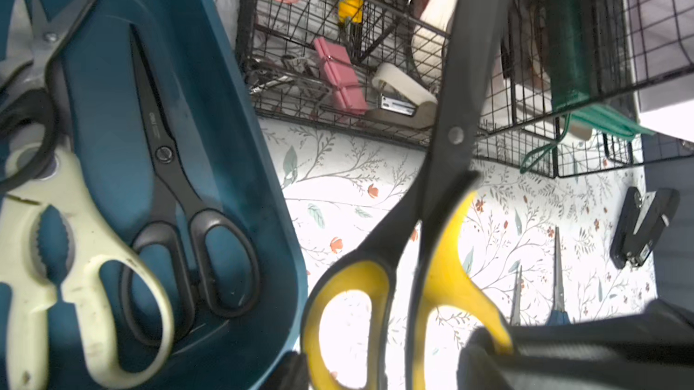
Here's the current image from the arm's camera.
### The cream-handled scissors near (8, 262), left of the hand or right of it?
left

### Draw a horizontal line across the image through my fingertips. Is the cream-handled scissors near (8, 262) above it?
yes

